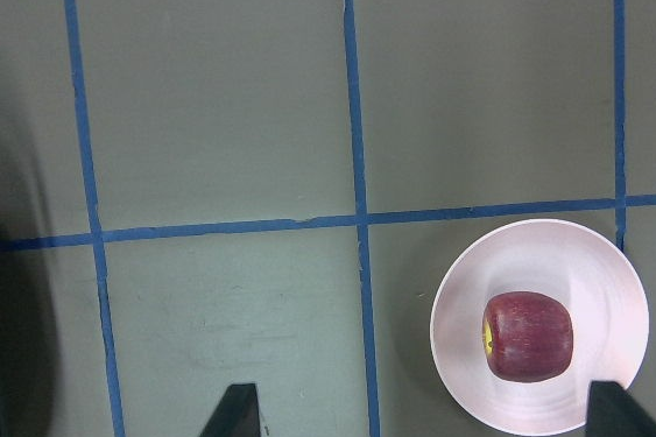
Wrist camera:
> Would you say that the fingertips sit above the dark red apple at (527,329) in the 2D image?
no
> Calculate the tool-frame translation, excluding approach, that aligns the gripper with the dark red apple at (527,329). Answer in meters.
0.10 m to the right, then 0.07 m down
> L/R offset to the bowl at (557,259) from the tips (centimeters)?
14 cm to the right
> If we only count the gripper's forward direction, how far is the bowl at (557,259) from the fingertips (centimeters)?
34 cm
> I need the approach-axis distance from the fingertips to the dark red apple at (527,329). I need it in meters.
0.27 m
